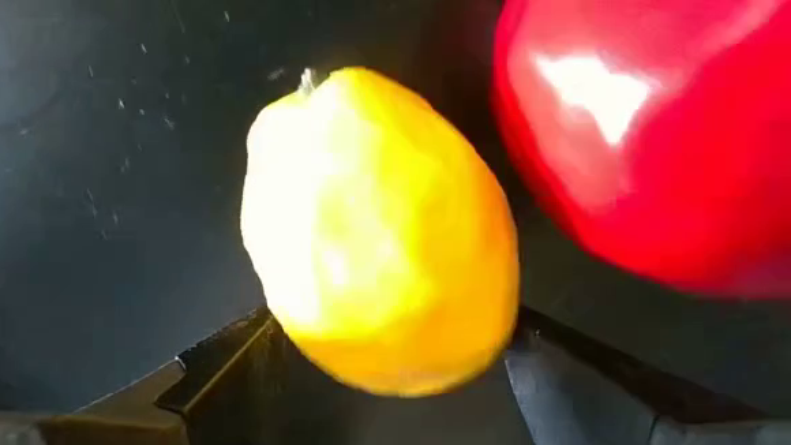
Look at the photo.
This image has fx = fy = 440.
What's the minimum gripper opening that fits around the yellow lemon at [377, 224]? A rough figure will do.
5 cm
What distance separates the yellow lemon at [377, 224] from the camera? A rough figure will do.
7 cm
